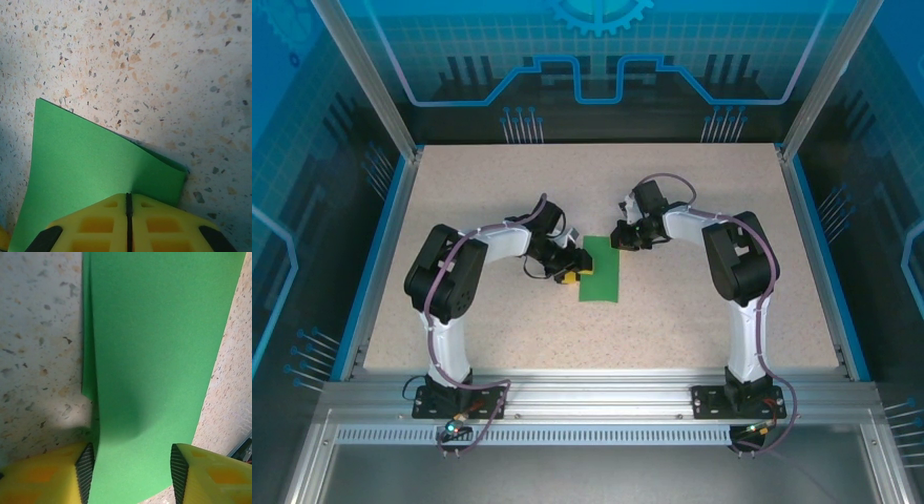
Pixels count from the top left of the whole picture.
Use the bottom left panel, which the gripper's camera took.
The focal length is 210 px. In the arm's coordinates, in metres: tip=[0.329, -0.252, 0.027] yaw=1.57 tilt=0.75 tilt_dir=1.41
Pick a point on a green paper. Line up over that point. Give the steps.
Green paper: pixel (155, 346)
Spot straight below the gripper: (112, 433)
Offset right in the picture: about 0.027 m
Offset up in the picture: about 0.039 m
Picture right, in the arm's axes = (cos(yaw), sin(yaw)) = (cos(1.57), sin(1.57)) = (0.001, 1.000)
Picture up, in the arm's axes = (-sin(yaw), cos(yaw)) = (-1.000, 0.001)
Move = offset right * picture right + offset up * picture up = 0.027 * (0.001, 1.000) + 0.039 * (-1.000, 0.001) = (-0.039, 0.027) m
New position = tip + move = (0.329, -0.252) + (-0.039, 0.027) = (0.290, -0.225) m
Distance to move = sqrt((-0.039)^2 + 0.027^2) = 0.047 m
Already lined up (within 0.02 m)? 0.047 >= 0.02, so no
